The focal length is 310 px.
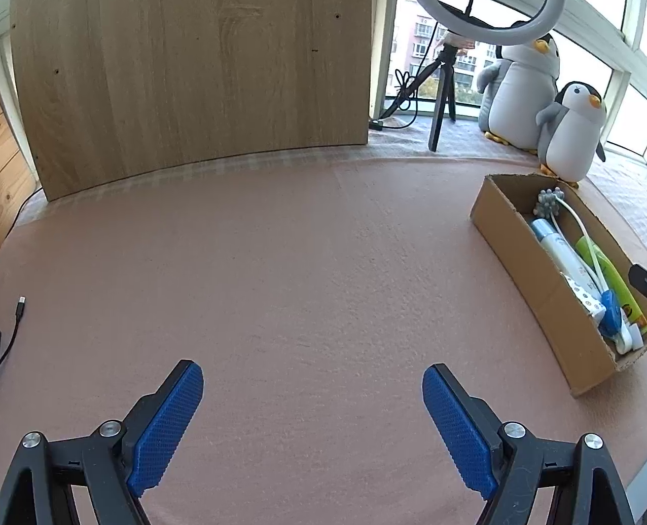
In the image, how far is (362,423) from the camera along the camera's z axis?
200 mm

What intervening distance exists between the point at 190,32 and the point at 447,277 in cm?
43.1

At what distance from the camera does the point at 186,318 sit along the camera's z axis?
24.8cm

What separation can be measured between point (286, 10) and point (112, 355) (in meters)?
0.45

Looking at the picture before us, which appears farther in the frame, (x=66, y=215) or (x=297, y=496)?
(x=66, y=215)

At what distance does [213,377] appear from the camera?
21.6cm

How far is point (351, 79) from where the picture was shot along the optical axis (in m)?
0.39

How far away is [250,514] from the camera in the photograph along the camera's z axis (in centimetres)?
15.1

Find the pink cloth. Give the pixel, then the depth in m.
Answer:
(291, 266), 0.292 m

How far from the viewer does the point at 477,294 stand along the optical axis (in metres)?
0.28

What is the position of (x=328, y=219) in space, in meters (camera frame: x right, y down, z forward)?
(0.005, -0.047, 0.338)

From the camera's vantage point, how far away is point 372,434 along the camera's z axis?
19.5 cm

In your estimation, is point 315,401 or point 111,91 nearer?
point 315,401

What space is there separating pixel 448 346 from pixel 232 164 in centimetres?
35.5

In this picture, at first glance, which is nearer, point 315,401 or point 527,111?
point 315,401

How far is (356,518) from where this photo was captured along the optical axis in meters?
0.15

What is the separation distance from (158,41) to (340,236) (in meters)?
0.35

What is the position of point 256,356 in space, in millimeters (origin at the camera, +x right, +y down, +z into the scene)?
(-52, 73, 231)
